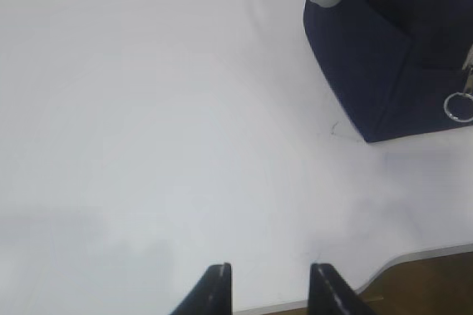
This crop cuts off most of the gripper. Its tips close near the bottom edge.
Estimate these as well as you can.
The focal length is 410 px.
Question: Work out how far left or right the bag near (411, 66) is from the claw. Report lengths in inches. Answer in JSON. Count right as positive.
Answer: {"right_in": 4.5}

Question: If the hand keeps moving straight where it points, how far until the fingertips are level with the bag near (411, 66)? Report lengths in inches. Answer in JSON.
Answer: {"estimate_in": 9.6}

